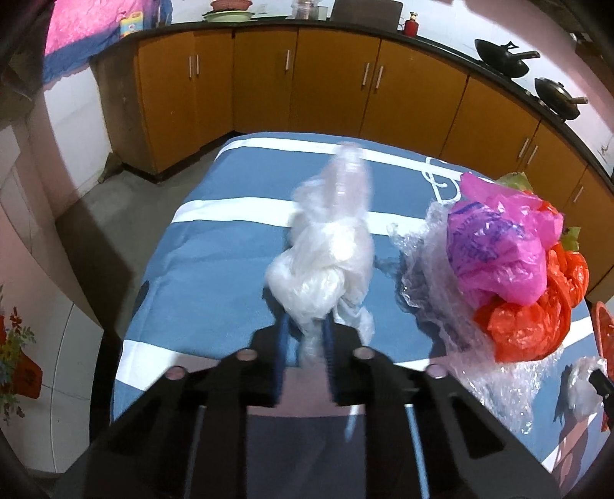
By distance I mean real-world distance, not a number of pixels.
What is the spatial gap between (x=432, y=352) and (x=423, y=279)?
0.171ft

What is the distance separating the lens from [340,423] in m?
0.10

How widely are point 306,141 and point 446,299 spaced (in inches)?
9.84

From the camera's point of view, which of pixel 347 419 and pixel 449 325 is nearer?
pixel 347 419

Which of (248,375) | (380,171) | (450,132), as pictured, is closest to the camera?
(248,375)

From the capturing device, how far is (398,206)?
21.8 centimetres

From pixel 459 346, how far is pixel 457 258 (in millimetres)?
61

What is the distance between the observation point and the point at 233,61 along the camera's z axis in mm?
927

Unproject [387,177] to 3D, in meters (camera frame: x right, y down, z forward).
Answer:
(0.093, -0.083, 0.252)

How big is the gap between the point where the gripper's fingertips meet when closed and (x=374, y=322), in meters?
0.04

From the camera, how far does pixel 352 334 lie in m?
0.09

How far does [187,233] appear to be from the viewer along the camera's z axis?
16.4cm

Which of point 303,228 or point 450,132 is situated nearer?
point 303,228

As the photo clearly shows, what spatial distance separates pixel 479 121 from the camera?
0.67 meters

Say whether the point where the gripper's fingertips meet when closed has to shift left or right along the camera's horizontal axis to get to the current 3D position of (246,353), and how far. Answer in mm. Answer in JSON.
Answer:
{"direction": "left", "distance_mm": 21}

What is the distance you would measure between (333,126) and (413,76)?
454 mm

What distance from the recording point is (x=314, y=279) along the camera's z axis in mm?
106

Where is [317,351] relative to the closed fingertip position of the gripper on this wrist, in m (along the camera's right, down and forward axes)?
(0.006, 0.017, -0.019)

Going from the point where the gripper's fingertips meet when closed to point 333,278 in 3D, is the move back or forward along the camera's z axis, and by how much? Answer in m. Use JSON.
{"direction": "back", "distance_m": 0.025}

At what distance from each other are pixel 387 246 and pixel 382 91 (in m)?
0.94

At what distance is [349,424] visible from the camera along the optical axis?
96 mm

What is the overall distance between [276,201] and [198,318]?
0.12 metres

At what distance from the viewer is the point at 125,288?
0.66 metres

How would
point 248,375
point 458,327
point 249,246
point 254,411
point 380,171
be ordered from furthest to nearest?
1. point 380,171
2. point 249,246
3. point 458,327
4. point 254,411
5. point 248,375

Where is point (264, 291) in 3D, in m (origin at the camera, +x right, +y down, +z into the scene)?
(-0.025, 0.026, 0.142)

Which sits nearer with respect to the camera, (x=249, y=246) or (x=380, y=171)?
(x=249, y=246)

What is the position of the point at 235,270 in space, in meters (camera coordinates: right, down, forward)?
(-0.046, 0.014, 0.149)
